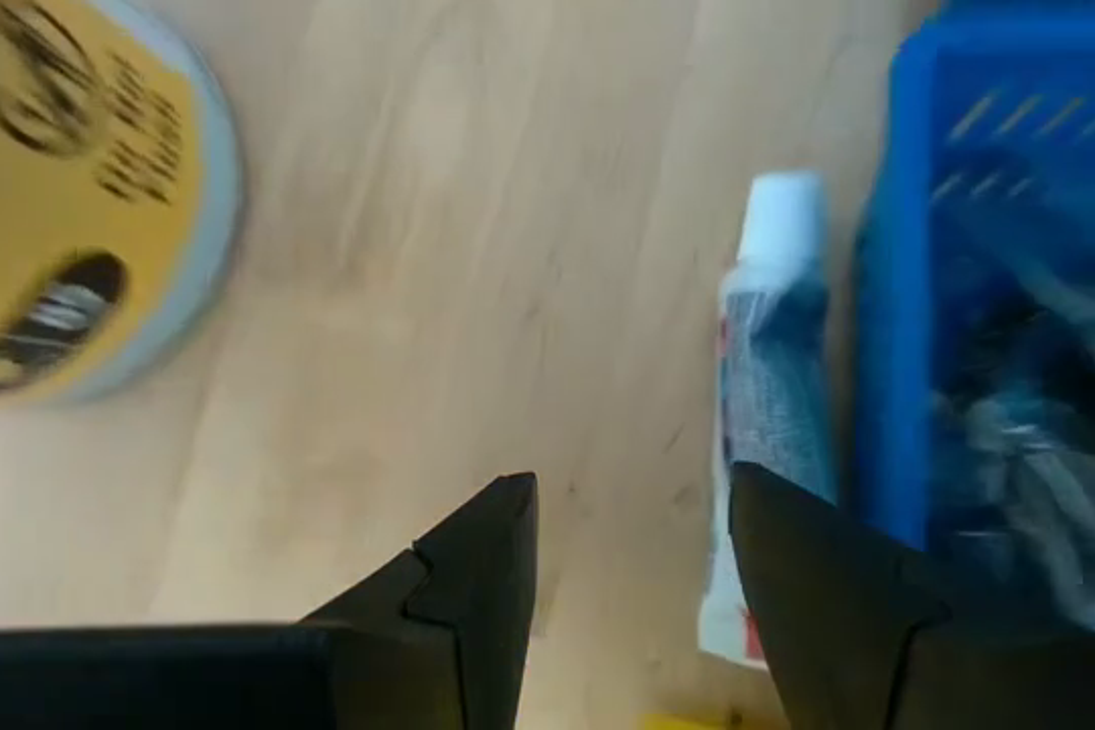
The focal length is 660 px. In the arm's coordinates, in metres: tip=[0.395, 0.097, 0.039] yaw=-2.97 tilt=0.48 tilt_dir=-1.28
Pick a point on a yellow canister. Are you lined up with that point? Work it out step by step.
Yellow canister: pixel (80, 195)
Going straight down, the gripper lands at: (625, 478)
Offset right in the image ~ -0.096 m
Offset up in the image ~ 0.050 m
Image right, in the arm's axes = (cos(yaw), sin(yaw)) = (cos(-2.97), sin(-2.97)) = (-0.985, -0.171)
Image up, in the arm's axes = (-sin(yaw), cos(yaw)) = (0.171, -0.985)
Move = offset right * image right + offset up * image up = -0.096 * (-0.985, -0.171) + 0.050 * (0.171, -0.985) = (0.103, -0.033) m
Target = tip + move = (0.395, 0.097) + (0.103, -0.033) = (0.498, 0.064) m
Length of the move = sqrt(0.103**2 + (-0.033)**2) = 0.108 m
Lined up (within 0.02 m)? 0.108 >= 0.02, so no
